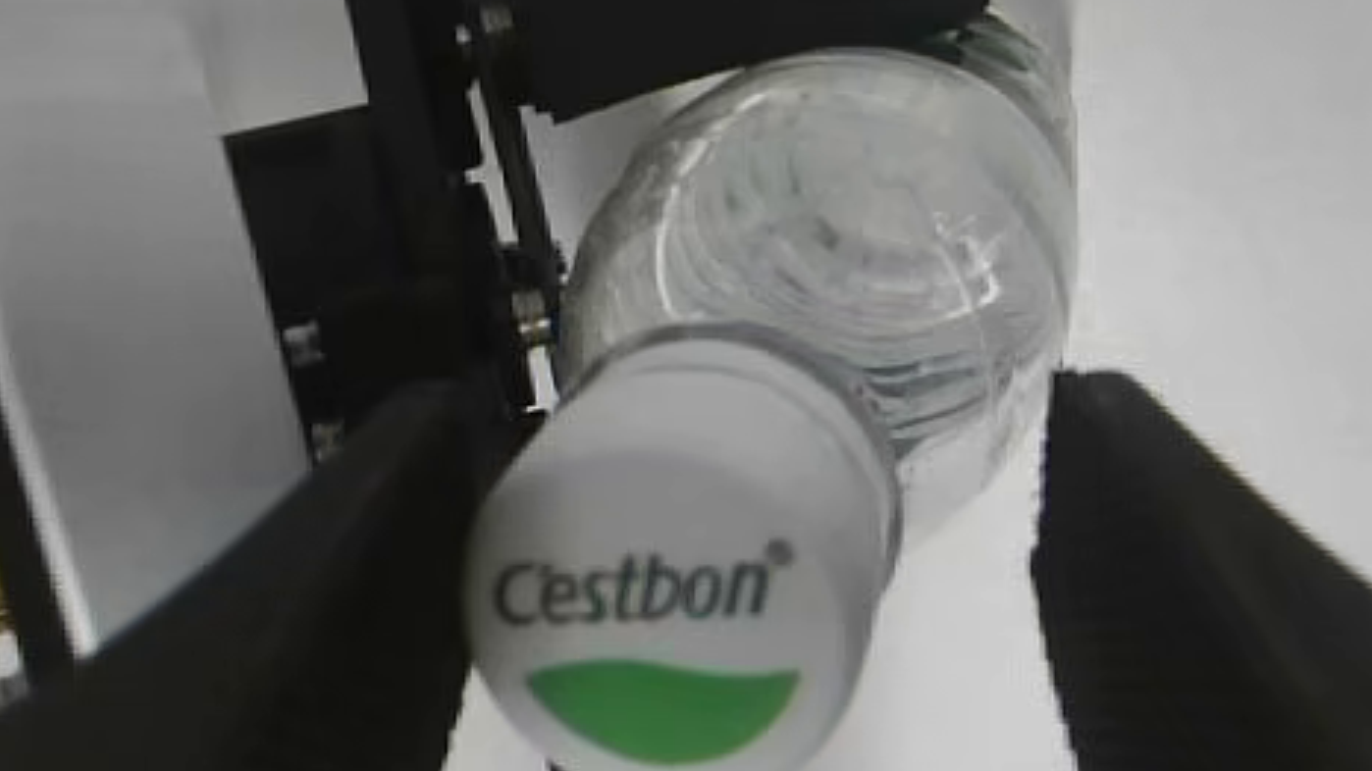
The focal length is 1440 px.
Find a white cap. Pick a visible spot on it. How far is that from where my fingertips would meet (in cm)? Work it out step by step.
Where the fingertips would meet: at (761, 484), depth ≈ 12.1 cm
White cap: at (681, 560), depth ≈ 10.7 cm
Forward = object depth - fingertip depth = 10.7 - 12.1 = -1.4 cm
Right of the fingertips ≈ -0.6 cm
Down from the fingertips ≈ 0.3 cm
Distance = √(forward² + right² + down²) = √((-1.4)² + (-0.6)² + 0.3²) = 1.6 cm
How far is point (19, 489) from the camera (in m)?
0.124
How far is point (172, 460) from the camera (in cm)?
12.5
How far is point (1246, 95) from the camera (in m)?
0.263
